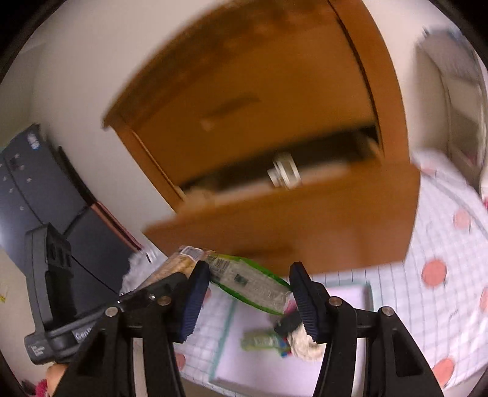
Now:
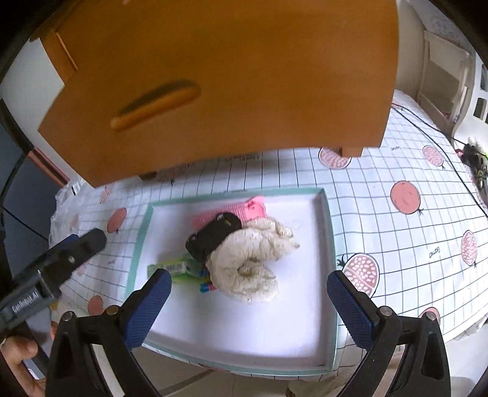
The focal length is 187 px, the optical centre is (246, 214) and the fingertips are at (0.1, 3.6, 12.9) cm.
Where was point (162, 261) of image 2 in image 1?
[249, 334]
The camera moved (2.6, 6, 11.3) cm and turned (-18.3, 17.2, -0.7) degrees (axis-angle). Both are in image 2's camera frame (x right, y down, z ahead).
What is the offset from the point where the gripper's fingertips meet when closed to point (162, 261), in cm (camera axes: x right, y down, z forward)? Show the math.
Same point in image 1: (249, 334)
Lens distortion: too large to triangulate
Depth ≈ 27.4 cm
Right of the camera ≈ -13.5 cm
Down from the camera ≈ 7.5 cm
From the fingertips = (right, down, depth) − fingertips = (-13.5, 7.5, 27.4) − (0.1, 3.6, 12.9) = (-13.6, 3.9, 14.5) cm
Is that point where the fingertips would close? no
